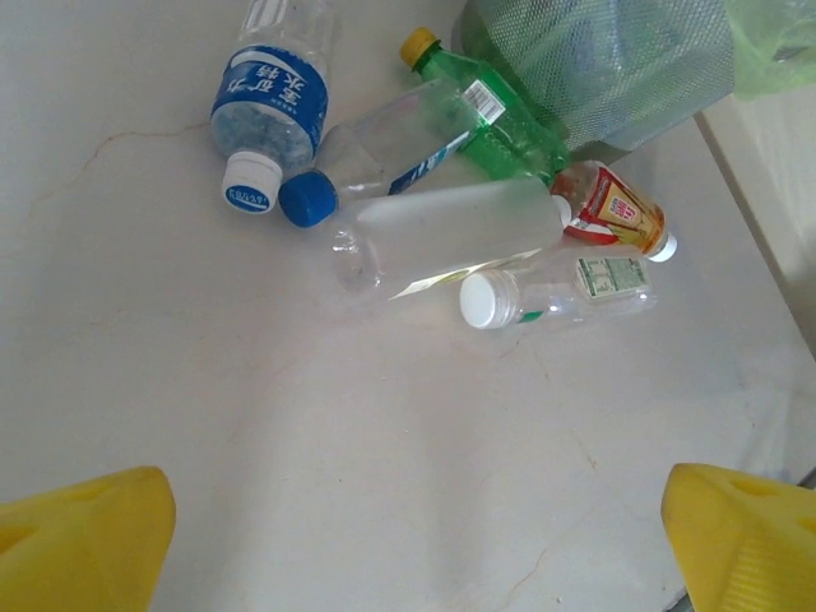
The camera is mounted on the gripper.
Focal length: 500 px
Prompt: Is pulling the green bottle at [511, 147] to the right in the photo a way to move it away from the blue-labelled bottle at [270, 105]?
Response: yes

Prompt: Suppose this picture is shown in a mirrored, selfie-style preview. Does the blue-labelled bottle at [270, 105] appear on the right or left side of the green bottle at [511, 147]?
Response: right

